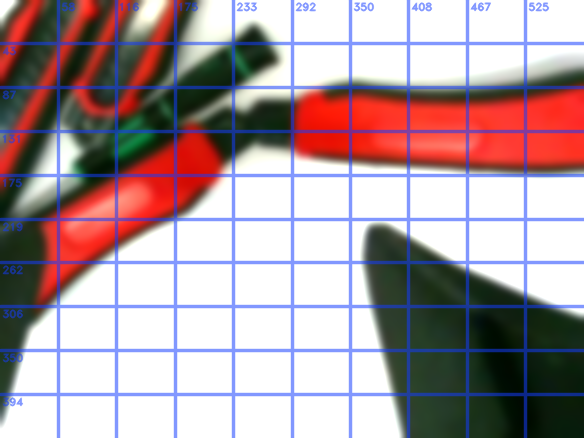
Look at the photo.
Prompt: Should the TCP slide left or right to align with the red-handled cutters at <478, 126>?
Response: Right.

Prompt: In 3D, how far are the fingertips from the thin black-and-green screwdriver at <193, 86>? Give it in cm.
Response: 8.6 centimeters.

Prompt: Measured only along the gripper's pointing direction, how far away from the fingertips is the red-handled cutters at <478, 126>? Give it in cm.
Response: 6.5 centimeters.

